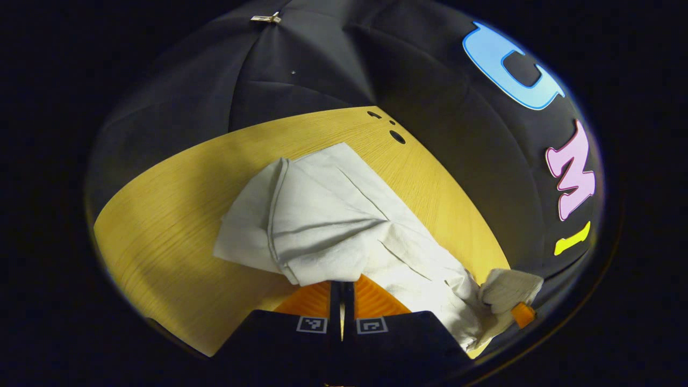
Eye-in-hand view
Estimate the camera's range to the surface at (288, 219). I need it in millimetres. Approximately 137 millimetres
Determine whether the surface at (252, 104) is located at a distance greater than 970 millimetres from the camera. No
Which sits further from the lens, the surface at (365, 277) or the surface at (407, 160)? The surface at (407, 160)
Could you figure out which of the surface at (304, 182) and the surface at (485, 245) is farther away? The surface at (485, 245)
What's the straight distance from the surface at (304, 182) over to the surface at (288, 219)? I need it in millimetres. Approximately 46 millimetres
